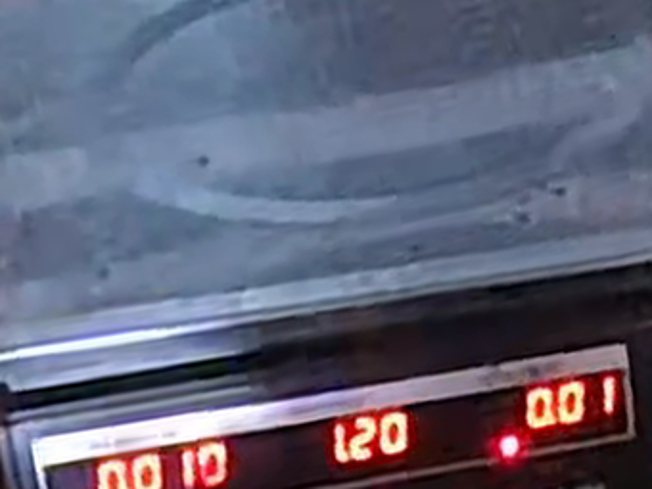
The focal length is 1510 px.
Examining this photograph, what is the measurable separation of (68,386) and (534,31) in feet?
0.83

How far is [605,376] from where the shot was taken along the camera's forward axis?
2.007 ft

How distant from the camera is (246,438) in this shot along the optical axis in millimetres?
610

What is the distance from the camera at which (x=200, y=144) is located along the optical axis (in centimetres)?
64.3

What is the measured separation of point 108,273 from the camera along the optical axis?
0.61m

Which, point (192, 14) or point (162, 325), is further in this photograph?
point (192, 14)

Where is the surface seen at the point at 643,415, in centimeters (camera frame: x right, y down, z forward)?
(13.2, 7.1, 61.6)

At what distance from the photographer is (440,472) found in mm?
614

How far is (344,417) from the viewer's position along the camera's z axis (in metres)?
0.61

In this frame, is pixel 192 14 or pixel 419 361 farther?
pixel 192 14

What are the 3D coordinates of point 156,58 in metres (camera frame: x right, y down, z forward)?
(-0.072, -0.079, 0.670)

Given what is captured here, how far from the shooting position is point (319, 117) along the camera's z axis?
654 millimetres

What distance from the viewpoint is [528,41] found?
2.196 feet

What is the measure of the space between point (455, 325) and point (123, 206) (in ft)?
0.46

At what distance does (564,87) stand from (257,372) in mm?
181

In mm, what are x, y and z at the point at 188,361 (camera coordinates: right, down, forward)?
(-54, 47, 608)

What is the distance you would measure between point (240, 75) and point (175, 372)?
0.14m

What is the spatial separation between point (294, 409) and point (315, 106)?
0.443ft

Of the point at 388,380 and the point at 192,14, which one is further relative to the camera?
the point at 192,14

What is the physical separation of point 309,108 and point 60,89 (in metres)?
0.10

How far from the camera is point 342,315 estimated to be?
0.61 m
